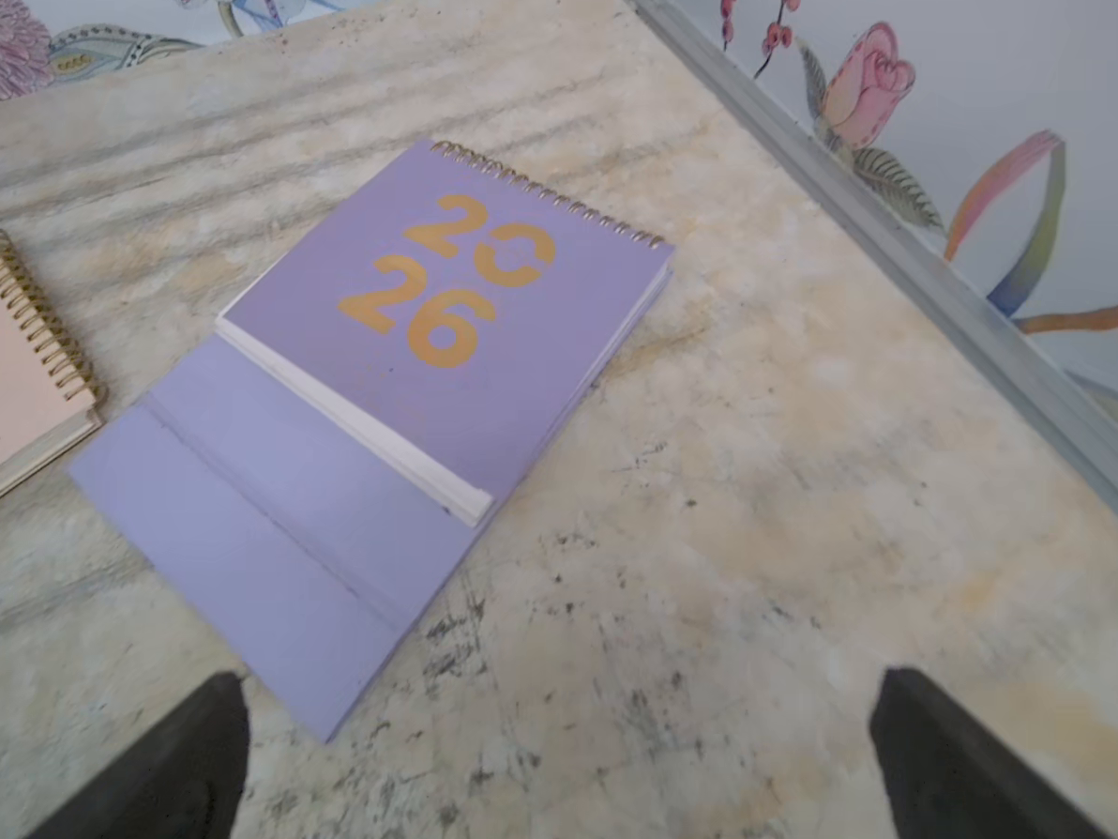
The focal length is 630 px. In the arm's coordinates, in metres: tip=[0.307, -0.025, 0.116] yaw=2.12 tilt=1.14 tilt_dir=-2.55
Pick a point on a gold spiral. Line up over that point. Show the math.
Gold spiral: at (454, 150)
Going straight down, the gripper lands at: (586, 801)
Offset right in the image ~ -0.064 m
Offset up in the image ~ 0.265 m
Image right, in the arm's axes = (cos(yaw), sin(yaw)) = (cos(2.12), sin(2.12)) = (-0.522, 0.853)
Image up, in the arm's axes = (-sin(yaw), cos(yaw)) = (-0.853, -0.522)
Move = offset right * image right + offset up * image up = -0.064 * (-0.522, 0.853) + 0.265 * (-0.853, -0.522) = (-0.193, -0.193) m
New position = tip + move = (0.307, -0.025) + (-0.193, -0.193) = (0.114, -0.218) m
Length of the move = sqrt((-0.193)**2 + (-0.193)**2) = 0.273 m
Lined up already (within 0.02 m)? 0.273 >= 0.02, so no
